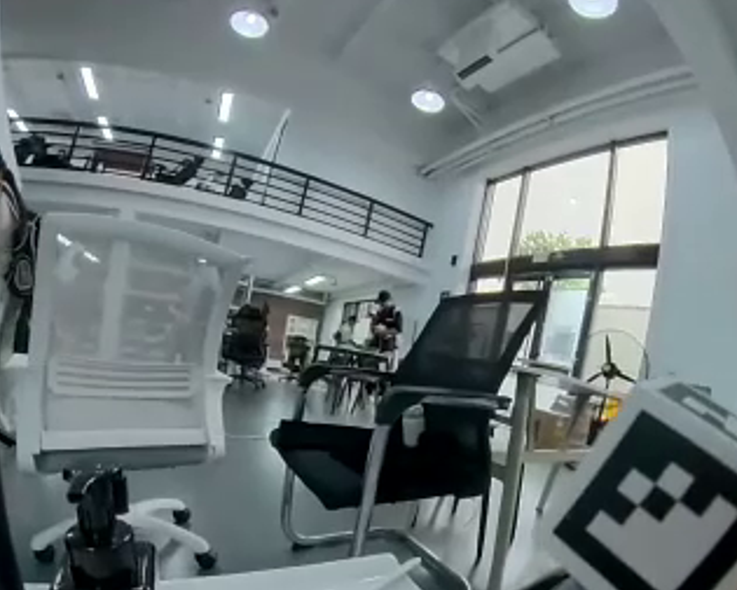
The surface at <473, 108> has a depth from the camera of 528 centimeters.
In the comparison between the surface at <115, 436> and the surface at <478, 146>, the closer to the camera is the surface at <115, 436>.
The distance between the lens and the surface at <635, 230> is 357 centimeters.
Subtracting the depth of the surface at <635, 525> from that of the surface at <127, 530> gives 10 centimeters.
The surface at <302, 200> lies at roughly 567 centimeters from the camera.
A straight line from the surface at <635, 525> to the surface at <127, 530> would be 27 centimeters long.
